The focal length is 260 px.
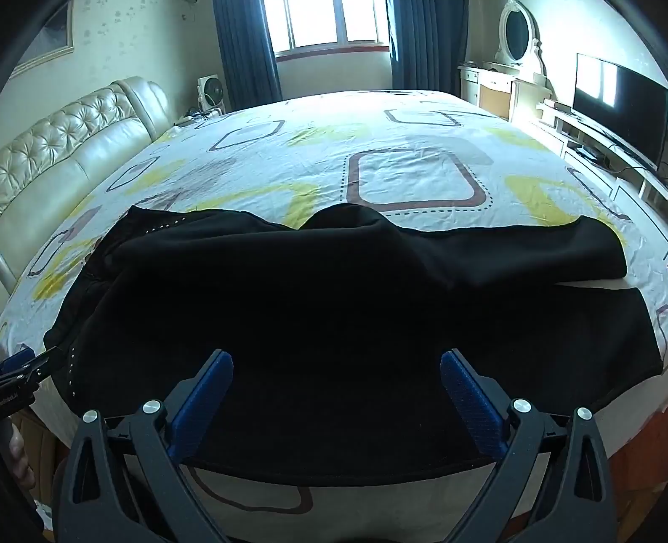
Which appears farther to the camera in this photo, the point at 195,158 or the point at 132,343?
the point at 195,158

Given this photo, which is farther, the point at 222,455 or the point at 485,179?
the point at 485,179

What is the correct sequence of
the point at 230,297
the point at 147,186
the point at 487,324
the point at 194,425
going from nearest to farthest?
1. the point at 194,425
2. the point at 487,324
3. the point at 230,297
4. the point at 147,186

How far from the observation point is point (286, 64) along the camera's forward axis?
2.147 metres

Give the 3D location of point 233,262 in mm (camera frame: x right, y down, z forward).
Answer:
(-88, -8, 213)

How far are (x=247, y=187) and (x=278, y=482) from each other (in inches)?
16.39

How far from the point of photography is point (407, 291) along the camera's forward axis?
18.9cm

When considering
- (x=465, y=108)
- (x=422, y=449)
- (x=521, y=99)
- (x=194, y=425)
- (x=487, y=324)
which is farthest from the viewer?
(x=521, y=99)

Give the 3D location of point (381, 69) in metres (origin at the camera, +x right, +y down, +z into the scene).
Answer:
(0.511, -2.251, 2.184)

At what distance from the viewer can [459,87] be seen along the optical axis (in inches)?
82.87

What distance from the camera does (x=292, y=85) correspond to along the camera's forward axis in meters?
2.317

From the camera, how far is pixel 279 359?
185 millimetres

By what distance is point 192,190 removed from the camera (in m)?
0.454

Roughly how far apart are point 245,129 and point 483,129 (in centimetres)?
79.4

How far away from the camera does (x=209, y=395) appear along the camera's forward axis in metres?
0.086

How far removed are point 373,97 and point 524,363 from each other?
1222mm

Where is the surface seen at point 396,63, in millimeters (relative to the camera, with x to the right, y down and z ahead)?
(665, -2260, 2059)

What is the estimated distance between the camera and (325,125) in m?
0.648

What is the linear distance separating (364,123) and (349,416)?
69.6cm

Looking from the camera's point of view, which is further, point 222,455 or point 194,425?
point 222,455

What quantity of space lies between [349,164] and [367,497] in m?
0.450

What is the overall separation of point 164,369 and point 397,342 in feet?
0.666

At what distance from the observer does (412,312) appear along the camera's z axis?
194mm
